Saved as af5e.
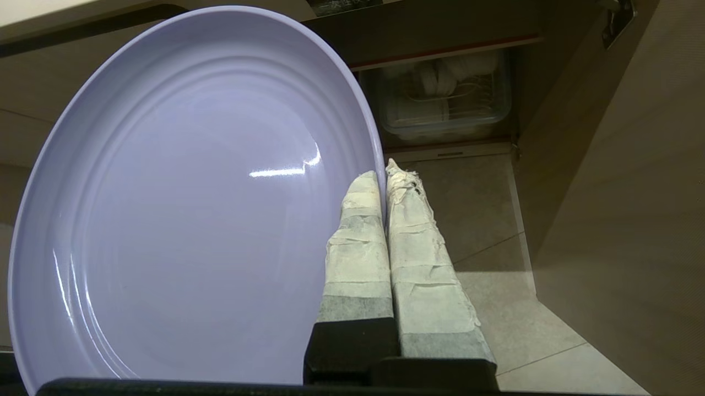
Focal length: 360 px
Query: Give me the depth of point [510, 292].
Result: 102.9 centimetres
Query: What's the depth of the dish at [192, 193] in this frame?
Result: 20.4 centimetres
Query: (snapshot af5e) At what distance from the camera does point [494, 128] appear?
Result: 84.8 centimetres
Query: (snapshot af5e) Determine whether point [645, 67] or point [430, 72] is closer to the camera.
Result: point [645, 67]
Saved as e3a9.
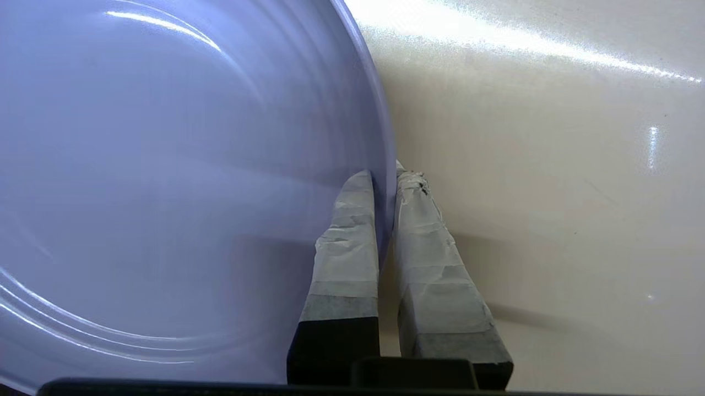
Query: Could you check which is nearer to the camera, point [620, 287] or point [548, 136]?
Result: point [548, 136]
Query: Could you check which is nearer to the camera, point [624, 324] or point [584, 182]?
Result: point [584, 182]
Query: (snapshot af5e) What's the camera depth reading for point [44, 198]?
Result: 21.1 centimetres
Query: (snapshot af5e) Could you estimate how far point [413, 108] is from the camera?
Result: 85.2 centimetres
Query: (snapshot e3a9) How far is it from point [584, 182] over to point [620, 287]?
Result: 5.0 centimetres
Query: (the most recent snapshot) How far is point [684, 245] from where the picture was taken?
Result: 13.5 centimetres
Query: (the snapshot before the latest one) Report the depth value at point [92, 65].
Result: 38.5 centimetres
